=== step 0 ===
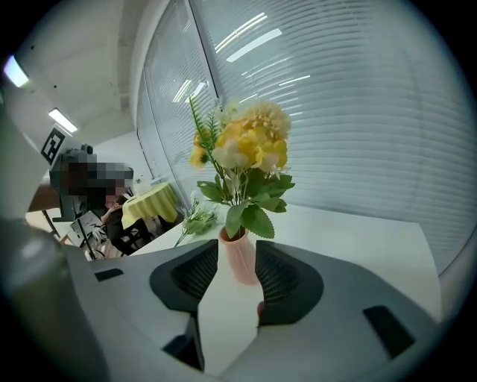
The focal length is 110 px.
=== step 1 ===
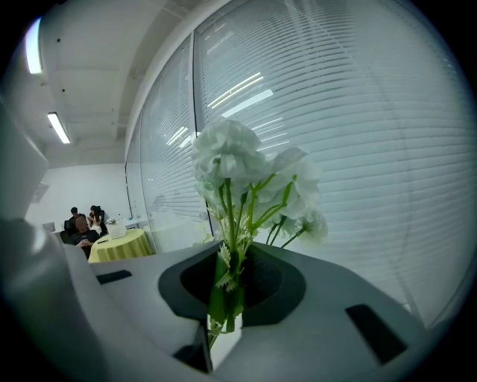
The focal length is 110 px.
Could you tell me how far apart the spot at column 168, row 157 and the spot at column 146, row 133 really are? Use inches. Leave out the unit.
26.5
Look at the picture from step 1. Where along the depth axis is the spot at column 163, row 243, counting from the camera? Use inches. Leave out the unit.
33.6
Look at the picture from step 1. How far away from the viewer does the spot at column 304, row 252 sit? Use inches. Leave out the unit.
9.5
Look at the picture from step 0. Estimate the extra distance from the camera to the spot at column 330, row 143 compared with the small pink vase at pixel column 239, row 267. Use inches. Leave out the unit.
3.0
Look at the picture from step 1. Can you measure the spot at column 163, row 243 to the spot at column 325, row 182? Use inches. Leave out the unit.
46.9
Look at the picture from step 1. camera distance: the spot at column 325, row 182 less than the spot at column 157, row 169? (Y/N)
Y.
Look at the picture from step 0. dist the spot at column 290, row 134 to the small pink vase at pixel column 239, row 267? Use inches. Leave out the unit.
14.4
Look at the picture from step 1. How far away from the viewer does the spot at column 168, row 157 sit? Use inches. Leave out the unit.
22.4
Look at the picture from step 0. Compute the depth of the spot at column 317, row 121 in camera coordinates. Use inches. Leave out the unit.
9.5
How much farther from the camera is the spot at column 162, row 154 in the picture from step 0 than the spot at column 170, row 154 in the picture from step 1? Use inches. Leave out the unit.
30.7
